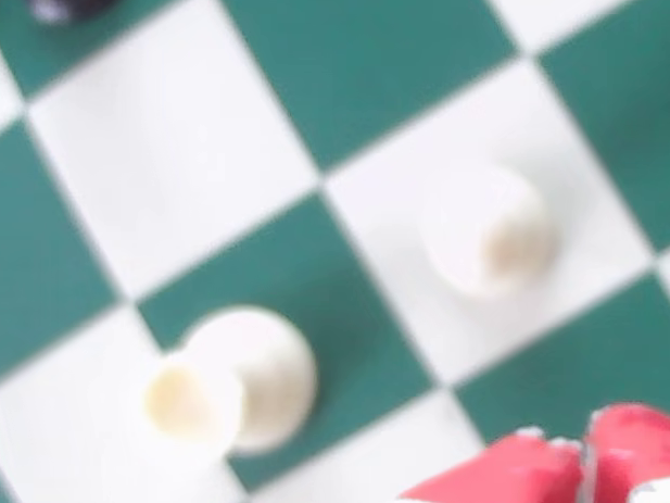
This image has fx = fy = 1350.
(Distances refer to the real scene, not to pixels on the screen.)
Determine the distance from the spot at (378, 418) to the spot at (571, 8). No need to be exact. 7 centimetres
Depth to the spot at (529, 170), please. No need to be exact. 20 centimetres
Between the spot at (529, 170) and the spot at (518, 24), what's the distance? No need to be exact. 2 centimetres
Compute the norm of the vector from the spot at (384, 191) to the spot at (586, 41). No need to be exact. 4 centimetres
